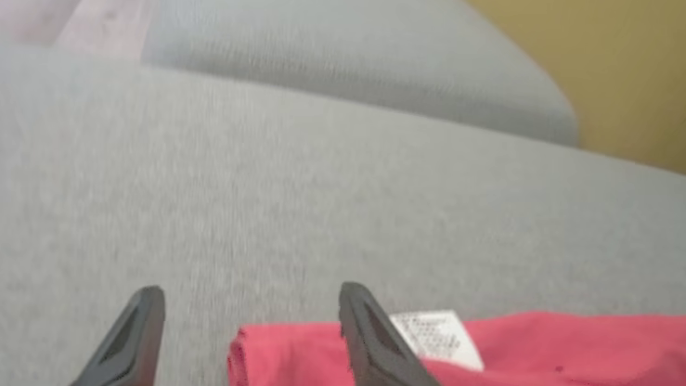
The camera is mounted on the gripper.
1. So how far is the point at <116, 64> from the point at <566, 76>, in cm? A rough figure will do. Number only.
68
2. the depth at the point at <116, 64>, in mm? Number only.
295
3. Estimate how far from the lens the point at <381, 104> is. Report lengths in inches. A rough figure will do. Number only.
22
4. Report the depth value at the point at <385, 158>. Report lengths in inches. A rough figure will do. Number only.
12
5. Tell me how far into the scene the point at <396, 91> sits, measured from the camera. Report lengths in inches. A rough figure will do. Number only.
22
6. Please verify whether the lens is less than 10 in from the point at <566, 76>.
no
